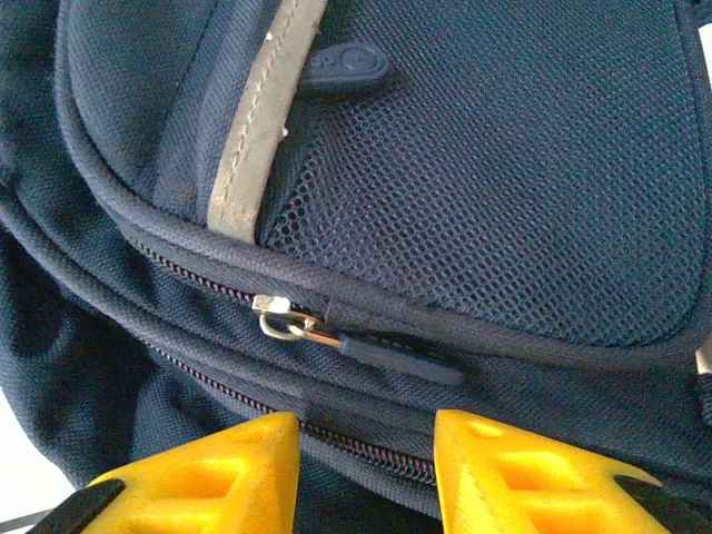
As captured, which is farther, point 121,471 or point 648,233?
point 648,233

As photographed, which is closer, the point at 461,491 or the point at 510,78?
the point at 461,491

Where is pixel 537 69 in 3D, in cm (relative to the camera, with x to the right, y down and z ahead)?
(5.0, -5.5, 11.9)

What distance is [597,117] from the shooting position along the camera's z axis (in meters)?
0.12

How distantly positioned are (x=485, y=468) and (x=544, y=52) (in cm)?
11.2

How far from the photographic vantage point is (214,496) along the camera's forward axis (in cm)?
7.2

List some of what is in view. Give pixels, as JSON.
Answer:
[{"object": "silver zip slider", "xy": [292, 325]}]

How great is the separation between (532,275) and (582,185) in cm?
3.0

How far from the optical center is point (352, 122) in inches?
4.03

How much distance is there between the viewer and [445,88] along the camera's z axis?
11.1 cm

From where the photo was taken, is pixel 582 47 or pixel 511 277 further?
pixel 582 47

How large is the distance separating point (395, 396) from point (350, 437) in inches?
0.57

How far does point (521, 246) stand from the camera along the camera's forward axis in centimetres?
9.9

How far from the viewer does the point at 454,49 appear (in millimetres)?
116

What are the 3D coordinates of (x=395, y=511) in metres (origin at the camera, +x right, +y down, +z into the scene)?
(0.011, 0.066, 0.121)

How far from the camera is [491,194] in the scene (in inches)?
4.02

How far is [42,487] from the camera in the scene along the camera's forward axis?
6.59 inches
